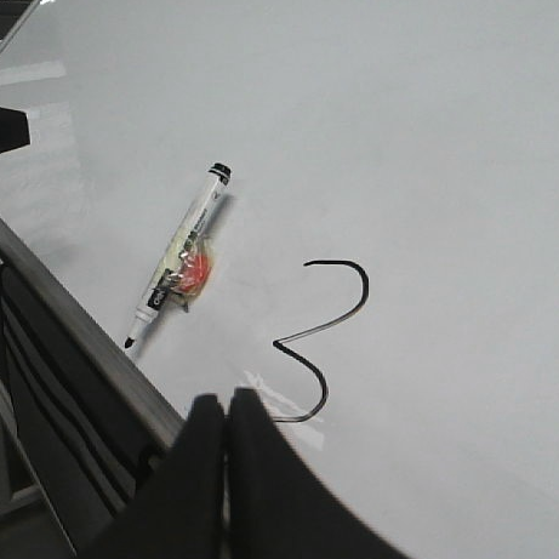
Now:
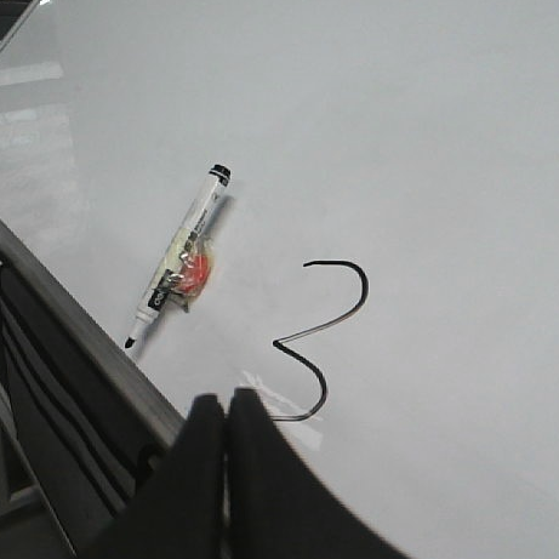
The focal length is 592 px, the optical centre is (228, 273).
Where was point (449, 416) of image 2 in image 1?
[450, 417]
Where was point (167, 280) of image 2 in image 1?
[167, 280]
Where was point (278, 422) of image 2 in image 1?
[278, 423]
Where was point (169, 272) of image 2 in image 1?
[168, 271]
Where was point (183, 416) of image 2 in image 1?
[183, 417]
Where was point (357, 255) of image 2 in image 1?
[357, 254]
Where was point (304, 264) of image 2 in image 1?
[305, 264]
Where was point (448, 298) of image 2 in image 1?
[449, 299]
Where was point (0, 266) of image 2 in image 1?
[1, 265]
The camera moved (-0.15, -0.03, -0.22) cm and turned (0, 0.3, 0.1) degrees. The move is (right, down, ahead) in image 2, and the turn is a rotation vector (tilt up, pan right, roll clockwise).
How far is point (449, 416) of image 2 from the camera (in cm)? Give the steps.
Same point in image 1: (450, 417)
Lens distortion: small
Without the rotation = (450, 417) rotated by (0, -0.3, -0.1) degrees = (447, 416)
Disparity in x = 447 - 449 = -2 px, too small to triangulate
Depth by eye ≈ 27.7 cm
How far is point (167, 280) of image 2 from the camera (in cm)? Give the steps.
Same point in image 1: (167, 280)
Lens distortion: small
Without the rotation = (167, 280) rotated by (0, -0.3, -0.1) degrees = (164, 280)
Disparity in x = 164 - 167 = -3 px, too small to triangulate
Depth by eye ≈ 39.6 cm
